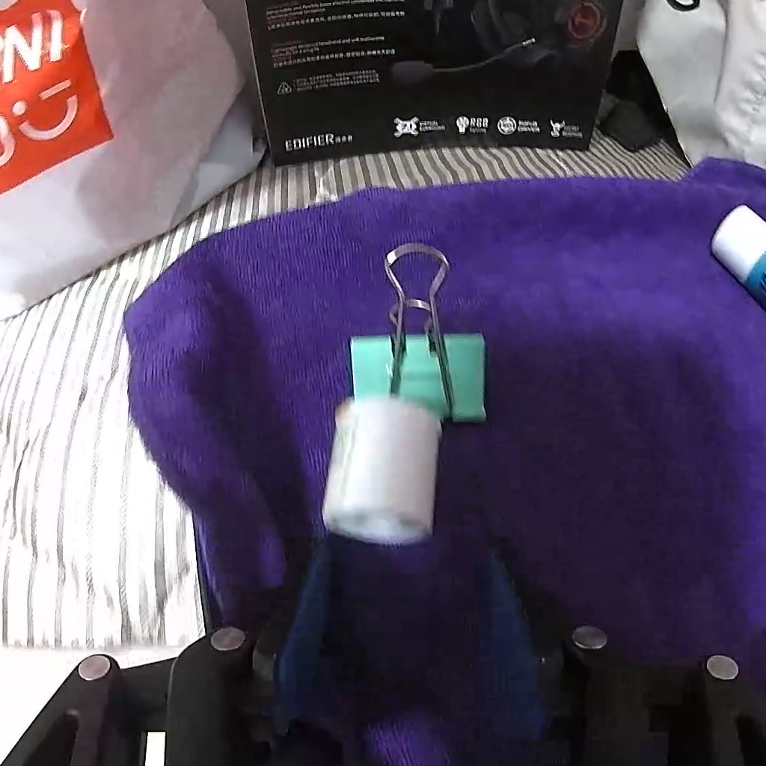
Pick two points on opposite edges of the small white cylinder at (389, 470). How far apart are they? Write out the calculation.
Physical size ≈ 2.8 cm
Edges: (329, 465), (436, 474)
Size in pixels = sqrt((436 - 329)^2 + (474 - 465)^2) = 107 px
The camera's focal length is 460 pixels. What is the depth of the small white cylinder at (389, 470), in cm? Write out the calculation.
Distance from the camera = focal length * physical size / size in pixels = 460 * 2.8 / 107 = 12.0 cm
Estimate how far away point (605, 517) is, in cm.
13.1
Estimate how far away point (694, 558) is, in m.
0.123
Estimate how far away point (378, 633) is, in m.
0.116
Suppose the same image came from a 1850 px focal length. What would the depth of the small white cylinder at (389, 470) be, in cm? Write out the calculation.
Distance from the camera = focal length * physical size / size in pixels = 1850 * 2.8 / 107 = 48.4 cm
